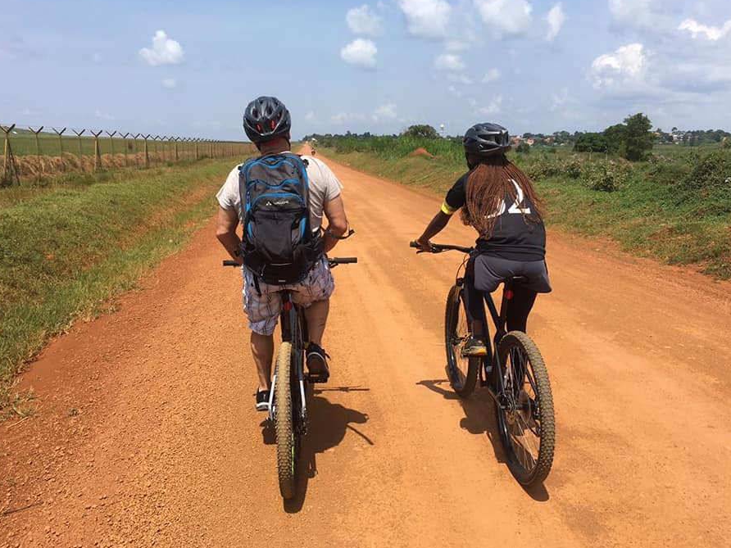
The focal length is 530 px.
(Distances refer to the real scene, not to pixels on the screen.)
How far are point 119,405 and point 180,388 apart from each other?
1.45 feet

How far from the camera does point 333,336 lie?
17.1 ft

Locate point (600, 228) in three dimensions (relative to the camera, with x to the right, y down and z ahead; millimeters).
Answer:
(4941, -950, 11120)

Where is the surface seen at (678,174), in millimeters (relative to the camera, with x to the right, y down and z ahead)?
(7109, -2274, 11989)

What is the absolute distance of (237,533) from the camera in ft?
8.77

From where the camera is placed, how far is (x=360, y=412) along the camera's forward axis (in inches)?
151

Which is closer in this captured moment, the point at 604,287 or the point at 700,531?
the point at 700,531

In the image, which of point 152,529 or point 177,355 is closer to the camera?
point 152,529

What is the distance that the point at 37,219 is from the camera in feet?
29.2

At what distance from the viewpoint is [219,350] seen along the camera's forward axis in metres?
4.89

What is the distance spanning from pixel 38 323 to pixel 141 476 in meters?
3.14

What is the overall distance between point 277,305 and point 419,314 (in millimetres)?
2900

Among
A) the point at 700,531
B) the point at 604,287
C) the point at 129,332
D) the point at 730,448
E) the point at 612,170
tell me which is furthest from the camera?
the point at 612,170

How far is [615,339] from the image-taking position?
16.5ft

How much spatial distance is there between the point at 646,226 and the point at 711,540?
8854 mm

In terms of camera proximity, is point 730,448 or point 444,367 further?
point 444,367

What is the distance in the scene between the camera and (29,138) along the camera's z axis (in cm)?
2656

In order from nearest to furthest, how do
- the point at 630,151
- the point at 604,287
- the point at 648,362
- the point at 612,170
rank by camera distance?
1. the point at 648,362
2. the point at 604,287
3. the point at 612,170
4. the point at 630,151

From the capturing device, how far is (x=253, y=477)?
10.2 ft

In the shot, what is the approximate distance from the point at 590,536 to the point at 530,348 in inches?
37.3

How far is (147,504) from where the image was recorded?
288 cm

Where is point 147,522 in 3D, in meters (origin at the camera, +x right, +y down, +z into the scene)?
(-1.12, 1.28, 2.75)

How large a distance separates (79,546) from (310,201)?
2045mm
